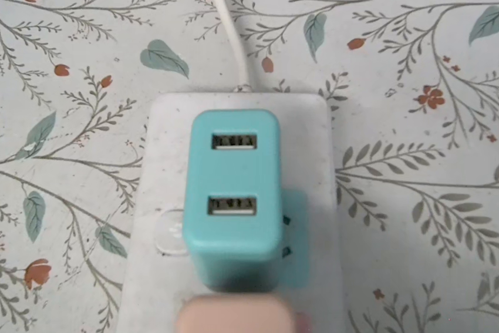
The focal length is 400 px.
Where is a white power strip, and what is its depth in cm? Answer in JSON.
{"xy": [162, 283], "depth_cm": 14.0}
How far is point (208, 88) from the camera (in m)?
0.211
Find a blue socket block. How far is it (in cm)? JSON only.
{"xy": [233, 188], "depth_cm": 10.3}
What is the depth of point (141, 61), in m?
0.220
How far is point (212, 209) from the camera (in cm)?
10.2
